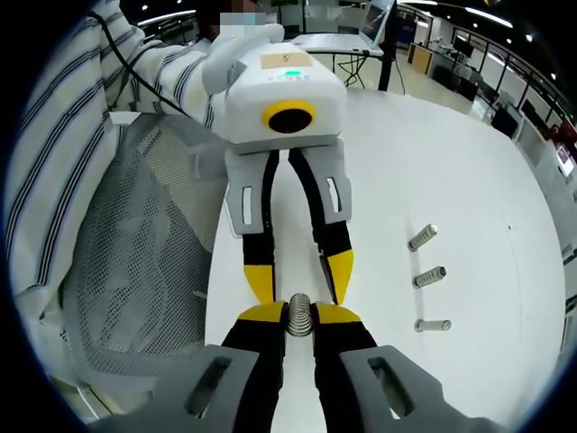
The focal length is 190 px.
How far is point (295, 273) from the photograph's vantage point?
222 mm

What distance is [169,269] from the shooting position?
8.19 inches

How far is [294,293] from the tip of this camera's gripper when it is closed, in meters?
0.09

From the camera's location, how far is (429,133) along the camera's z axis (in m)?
0.35

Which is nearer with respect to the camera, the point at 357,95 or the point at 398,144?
the point at 398,144

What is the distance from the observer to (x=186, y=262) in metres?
0.23

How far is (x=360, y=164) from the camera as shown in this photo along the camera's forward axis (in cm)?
30.1

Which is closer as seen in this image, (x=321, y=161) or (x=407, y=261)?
(x=321, y=161)

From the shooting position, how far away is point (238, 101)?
0.07 meters

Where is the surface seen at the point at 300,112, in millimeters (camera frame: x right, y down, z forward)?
(2, -52, 82)

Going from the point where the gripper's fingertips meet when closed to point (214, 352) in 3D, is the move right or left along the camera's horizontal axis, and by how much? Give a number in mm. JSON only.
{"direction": "left", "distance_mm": 34}

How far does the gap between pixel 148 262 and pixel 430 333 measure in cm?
36.8

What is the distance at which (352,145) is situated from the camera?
1.067ft

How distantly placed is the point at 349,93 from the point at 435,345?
59.8 centimetres

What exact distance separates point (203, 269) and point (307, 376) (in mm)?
210

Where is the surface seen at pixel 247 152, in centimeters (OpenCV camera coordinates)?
(-3.4, -4.8, 12.6)

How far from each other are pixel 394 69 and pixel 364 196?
158.11 inches

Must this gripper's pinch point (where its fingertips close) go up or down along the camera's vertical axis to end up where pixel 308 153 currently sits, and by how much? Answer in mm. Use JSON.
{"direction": "up", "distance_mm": 109}

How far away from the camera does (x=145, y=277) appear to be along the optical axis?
17.0 cm

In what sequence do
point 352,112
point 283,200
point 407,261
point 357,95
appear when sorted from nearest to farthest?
1. point 407,261
2. point 283,200
3. point 352,112
4. point 357,95

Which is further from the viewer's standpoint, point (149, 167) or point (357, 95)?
point (357, 95)

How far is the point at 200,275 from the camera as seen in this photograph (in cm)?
25.2

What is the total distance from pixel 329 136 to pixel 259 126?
4.9cm

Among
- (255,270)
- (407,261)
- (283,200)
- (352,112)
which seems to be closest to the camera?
(255,270)

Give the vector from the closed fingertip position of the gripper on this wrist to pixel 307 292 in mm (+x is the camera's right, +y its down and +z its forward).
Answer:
(10, 23, 85)

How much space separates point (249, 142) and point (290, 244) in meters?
0.15

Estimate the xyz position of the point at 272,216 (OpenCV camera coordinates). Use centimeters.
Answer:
(-3.2, -0.5, 26.2)
